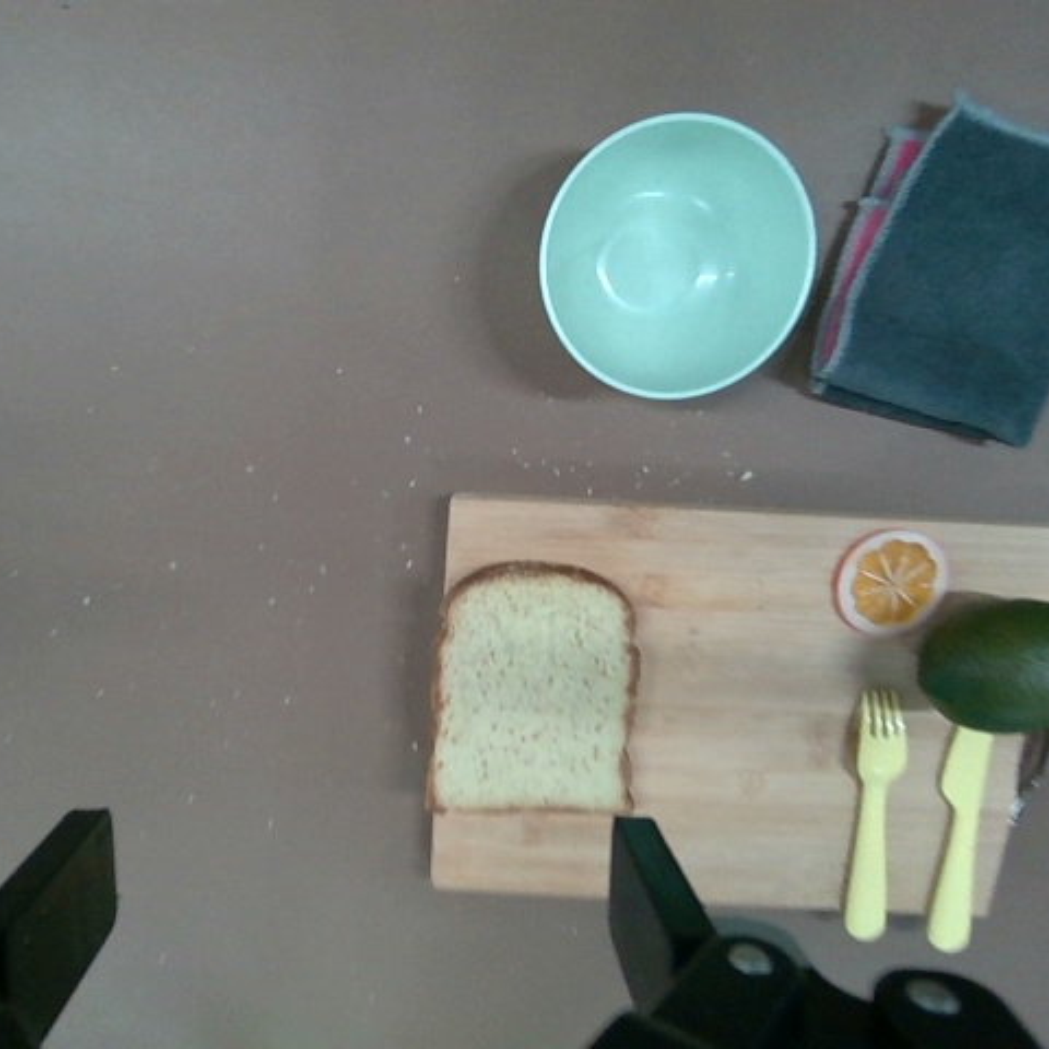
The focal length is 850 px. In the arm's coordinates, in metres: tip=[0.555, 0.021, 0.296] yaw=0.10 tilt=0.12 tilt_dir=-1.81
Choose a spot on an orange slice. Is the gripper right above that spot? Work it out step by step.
Orange slice: pixel (890, 582)
Where the gripper would land: (421, 510)
Gap right in the picture ≈ 0.245 m
Gap up in the picture ≈ -0.037 m
Picture right, in the arm's axes = (cos(yaw), sin(yaw)) = (cos(0.10), sin(0.10)) = (0.995, 0.100)
Picture up, in the arm's axes = (-sin(yaw), cos(yaw)) = (-0.100, 0.995)
Move = gap right × picture right + gap up × picture up = 0.245 × (0.995, 0.100) + (-0.037) × (-0.100, 0.995) = (0.247, -0.012) m
Goal = tip + move = (0.555, 0.021) + (0.247, -0.012) = (0.802, 0.009) m
Length of the move = √(0.247² + (-0.012)²) = 0.247 m
Lined up (within 0.02 m)? 0.247 ≥ 0.02, so no
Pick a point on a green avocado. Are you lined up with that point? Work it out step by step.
Green avocado: pixel (1015, 665)
Where the gripper would land: (421, 510)
Gap right in the picture ≈ 0.280 m
Gap up in the picture ≈ -0.061 m
Picture right, in the arm's axes = (cos(yaw), sin(yaw)) = (cos(0.10), sin(0.10)) = (0.995, 0.100)
Picture up, in the arm's axes = (-sin(yaw), cos(yaw)) = (-0.100, 0.995)
Move = gap right × picture right + gap up × picture up = 0.280 × (0.995, 0.100) + (-0.061) × (-0.100, 0.995) = (0.285, -0.033) m
Goal = tip + move = (0.555, 0.021) + (0.285, -0.033) = (0.840, -0.012) m
Length of the move = √(0.285² + (-0.033)²) = 0.287 m
Lined up (within 0.02 m)? 0.287 ≥ 0.02, so no
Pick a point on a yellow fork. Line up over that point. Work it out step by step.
Yellow fork: pixel (877, 807)
Where the gripper would land: (421, 510)
Gap right in the picture ≈ 0.254 m
Gap up in the picture ≈ -0.169 m
Picture right, in the arm's axes = (cos(yaw), sin(yaw)) = (cos(0.10), sin(0.10)) = (0.995, 0.100)
Picture up, in the arm's axes = (-sin(yaw), cos(yaw)) = (-0.100, 0.995)
Move = gap right × picture right + gap up × picture up = 0.254 × (0.995, 0.100) + (-0.169) × (-0.100, 0.995) = (0.270, -0.143) m
Goal = tip + move = (0.555, 0.021) + (0.270, -0.143) = (0.825, -0.122) m
Length of the move = √(0.270² + (-0.143)²) = 0.306 m
Lined up to begin with (within 0.02 m)? 0.306 ≥ 0.02, so no
